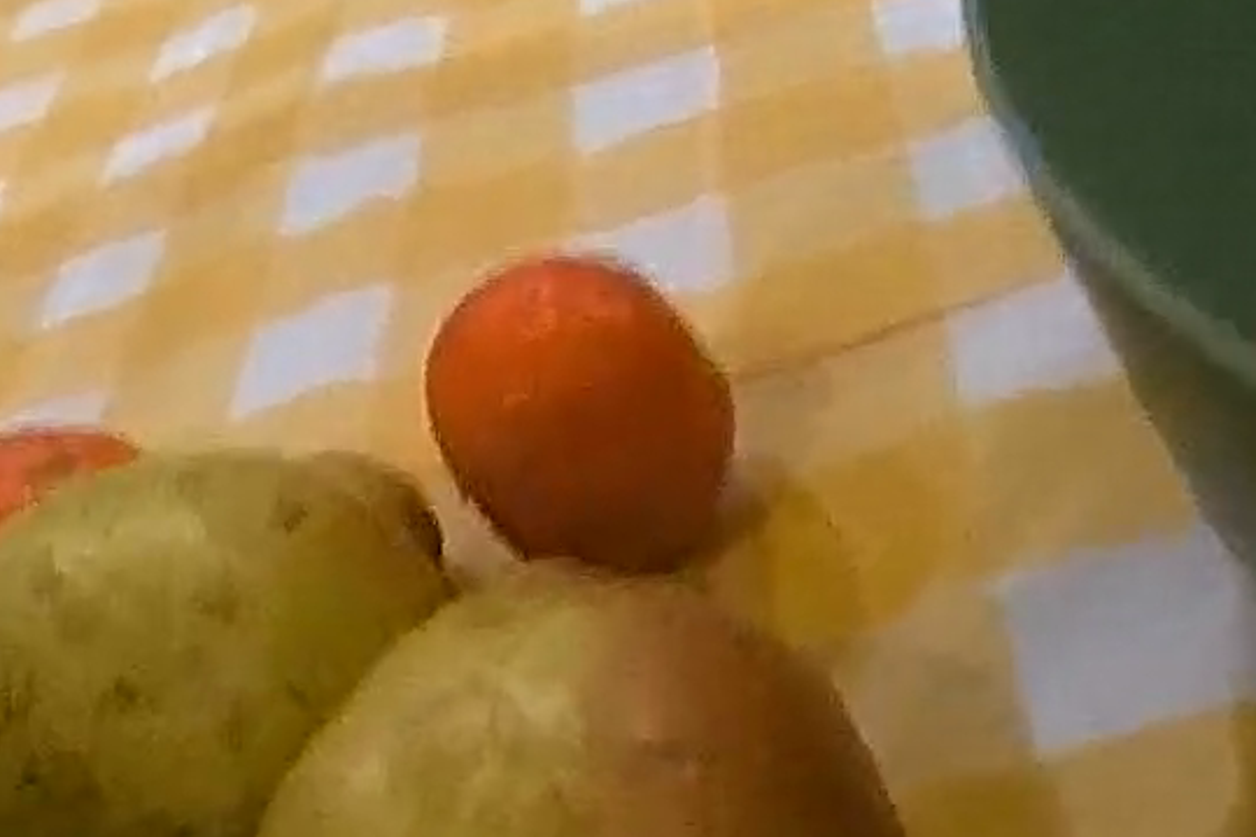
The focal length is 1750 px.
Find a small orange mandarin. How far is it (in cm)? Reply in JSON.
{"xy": [579, 406], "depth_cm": 21.9}
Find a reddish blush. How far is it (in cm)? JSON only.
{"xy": [744, 798], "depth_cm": 14.3}
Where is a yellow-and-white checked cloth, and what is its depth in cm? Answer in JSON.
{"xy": [390, 64], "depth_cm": 38.9}
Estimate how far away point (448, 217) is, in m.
0.330
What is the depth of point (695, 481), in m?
0.225
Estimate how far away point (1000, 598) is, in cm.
20.7
